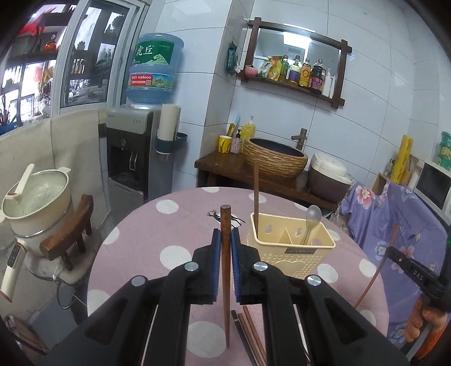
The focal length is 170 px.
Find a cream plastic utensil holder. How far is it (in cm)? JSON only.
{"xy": [278, 244], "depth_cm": 21.8}
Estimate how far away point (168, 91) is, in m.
0.746
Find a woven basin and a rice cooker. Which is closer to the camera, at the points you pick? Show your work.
Woven basin: at (281, 160), depth: about 80.1 cm
Rice cooker: at (329, 182), depth: about 70.1 cm
Compare the depths: 70.1 < 80.1
Answer: rice cooker
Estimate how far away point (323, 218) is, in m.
0.605
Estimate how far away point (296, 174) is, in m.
0.891
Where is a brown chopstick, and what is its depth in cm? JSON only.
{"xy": [245, 308], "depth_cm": 26.1}
